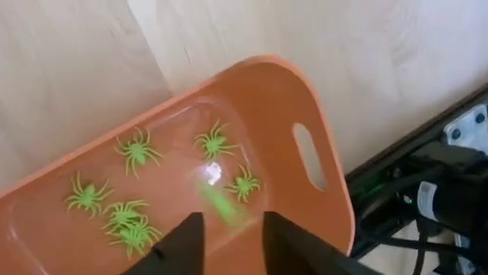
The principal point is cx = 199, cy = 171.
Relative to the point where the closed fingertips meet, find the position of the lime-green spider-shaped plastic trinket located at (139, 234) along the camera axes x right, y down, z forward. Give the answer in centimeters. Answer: [-5.9, 3.1, 13.7]
